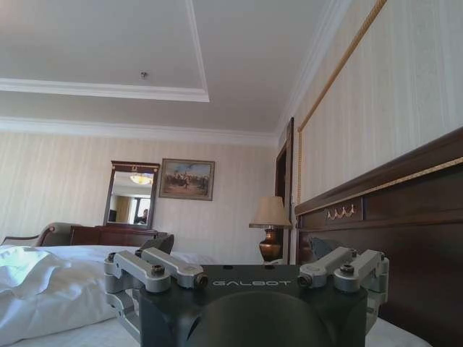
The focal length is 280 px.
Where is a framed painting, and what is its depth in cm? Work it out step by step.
Pixel: (185, 178)
Endpoints: (161, 177), (213, 181)
Size in the image = √((213 − 161)² + (181 − 177)²) = 52 px
Physical size ≈ 77.0 cm
Distance from the camera = focal length × physical size / size in the image = 280 × 77.0 / 52 = 414.6 cm
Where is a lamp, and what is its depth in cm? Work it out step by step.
Pixel: (270, 217)
Endpoints: (260, 198), (279, 251)
Size in the image = √((279 − 260)² + (251 − 198)²) = 56 px
Physical size ≈ 54.9 cm
Distance from the camera = focal length × physical size / size in the image = 280 × 54.9 / 56 = 274.5 cm
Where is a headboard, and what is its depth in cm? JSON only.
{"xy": [401, 210], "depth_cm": 91.7}
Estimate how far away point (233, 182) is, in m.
4.227
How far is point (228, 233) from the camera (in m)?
4.066
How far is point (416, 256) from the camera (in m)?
0.819
